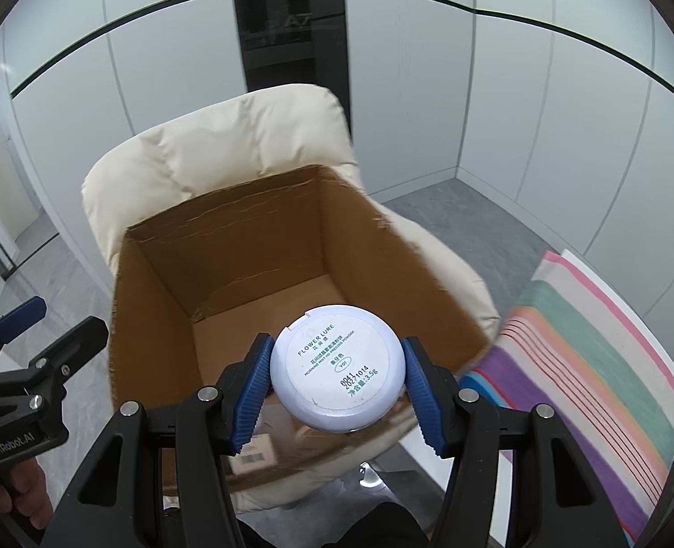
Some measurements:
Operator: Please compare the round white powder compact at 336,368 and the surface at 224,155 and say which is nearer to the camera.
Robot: the round white powder compact at 336,368
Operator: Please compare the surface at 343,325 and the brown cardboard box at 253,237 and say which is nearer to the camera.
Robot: the surface at 343,325
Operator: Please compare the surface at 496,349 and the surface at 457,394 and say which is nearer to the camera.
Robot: the surface at 457,394
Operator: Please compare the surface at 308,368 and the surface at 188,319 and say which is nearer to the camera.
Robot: the surface at 308,368
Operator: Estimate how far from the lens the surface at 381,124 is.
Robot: 101.6 cm
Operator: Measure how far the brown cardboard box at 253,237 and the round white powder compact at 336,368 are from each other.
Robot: 31.5 cm
